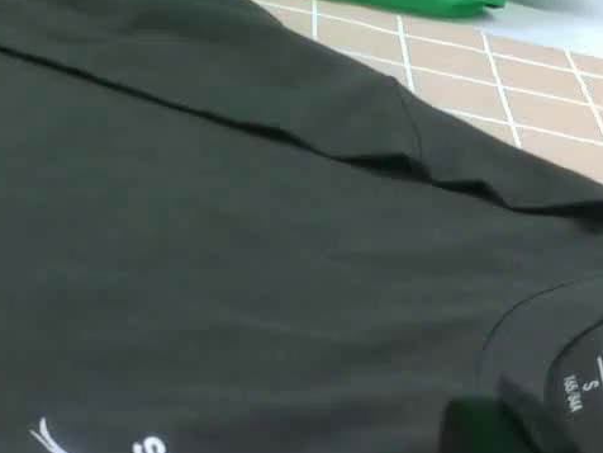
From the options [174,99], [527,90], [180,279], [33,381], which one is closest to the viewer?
[33,381]

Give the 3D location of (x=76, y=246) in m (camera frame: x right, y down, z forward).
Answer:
(-0.076, 0.007, 0.386)

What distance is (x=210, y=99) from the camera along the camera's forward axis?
493mm

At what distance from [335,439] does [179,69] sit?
22.3 centimetres

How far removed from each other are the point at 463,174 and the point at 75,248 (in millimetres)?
179

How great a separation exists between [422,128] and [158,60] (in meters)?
0.121

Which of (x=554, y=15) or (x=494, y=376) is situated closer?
(x=494, y=376)

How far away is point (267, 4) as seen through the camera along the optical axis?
0.590 m

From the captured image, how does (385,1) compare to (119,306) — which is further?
(385,1)

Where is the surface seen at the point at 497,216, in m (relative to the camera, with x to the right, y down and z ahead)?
(0.078, -0.004, 0.472)

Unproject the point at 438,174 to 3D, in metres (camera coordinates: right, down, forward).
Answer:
(0.057, -0.022, 0.484)

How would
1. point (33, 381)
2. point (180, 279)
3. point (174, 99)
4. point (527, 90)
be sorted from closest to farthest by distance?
point (33, 381)
point (180, 279)
point (174, 99)
point (527, 90)

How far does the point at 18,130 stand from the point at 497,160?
8.07 inches

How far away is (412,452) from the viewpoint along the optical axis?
34.6 cm

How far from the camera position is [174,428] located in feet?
1.077

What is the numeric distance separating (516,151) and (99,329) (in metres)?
0.232

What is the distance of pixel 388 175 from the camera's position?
479 mm

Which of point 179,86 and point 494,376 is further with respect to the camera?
point 179,86

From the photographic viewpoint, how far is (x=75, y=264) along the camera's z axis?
1.242ft

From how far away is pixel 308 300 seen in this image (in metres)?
0.394

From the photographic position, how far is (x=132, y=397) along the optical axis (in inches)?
13.14

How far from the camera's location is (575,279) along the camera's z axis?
1.470 feet
